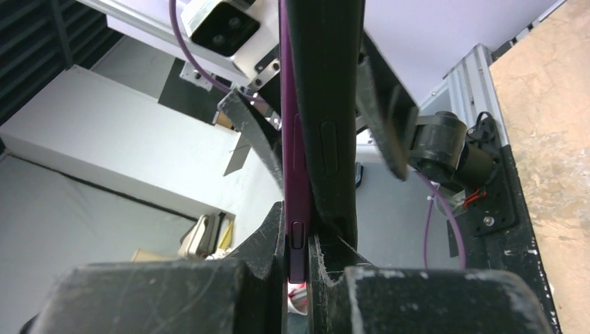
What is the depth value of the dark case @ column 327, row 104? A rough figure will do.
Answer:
6 centimetres
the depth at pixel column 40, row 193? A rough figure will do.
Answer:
243 centimetres
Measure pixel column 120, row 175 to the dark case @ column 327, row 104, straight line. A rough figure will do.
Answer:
283 centimetres
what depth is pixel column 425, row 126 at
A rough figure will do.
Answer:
42 centimetres
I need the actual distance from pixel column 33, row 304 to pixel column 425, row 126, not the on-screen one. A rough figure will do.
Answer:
284 centimetres
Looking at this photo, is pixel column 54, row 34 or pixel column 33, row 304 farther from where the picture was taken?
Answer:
pixel column 54, row 34
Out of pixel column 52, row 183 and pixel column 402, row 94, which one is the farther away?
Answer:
pixel column 52, row 183
